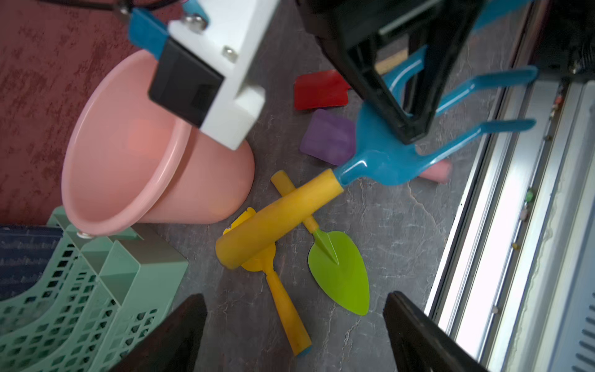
<question>Of the yellow handle at (x=282, y=216) and the bucket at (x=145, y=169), which do my fingertips lie closer to?</question>
<answer>The yellow handle.</answer>
<question>How far must I translate sideways so my jaws align with the green trowel?</question>
<answer>Right: 5.7 cm.</answer>
<question>How far does the hand have to reach forward to get level with the green trowel?</question>
<answer>15.2 cm.</answer>
